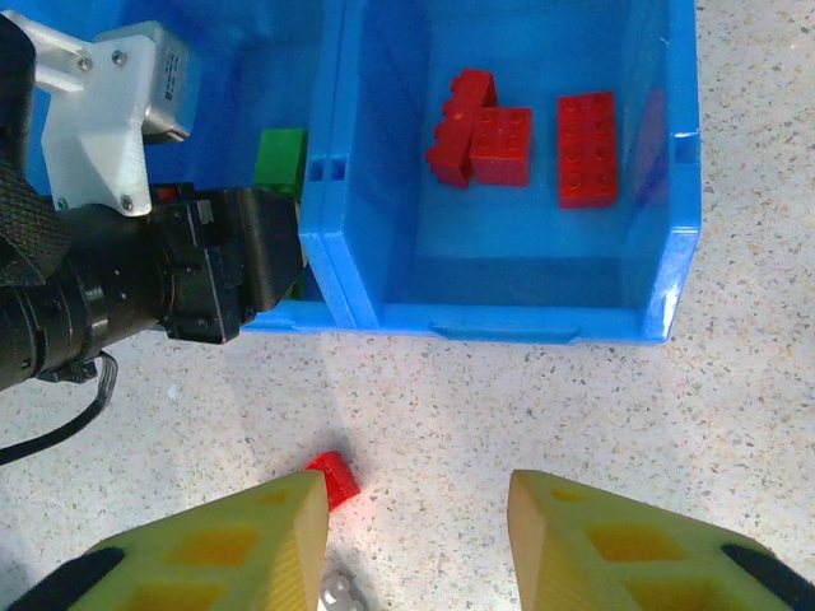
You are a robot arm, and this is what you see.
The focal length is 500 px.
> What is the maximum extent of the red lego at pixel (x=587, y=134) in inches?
Roughly 2.6 in.
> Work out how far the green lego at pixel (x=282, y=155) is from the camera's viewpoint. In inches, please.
Around 12.8 in.
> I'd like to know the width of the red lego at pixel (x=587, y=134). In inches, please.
Around 1.2 in across.
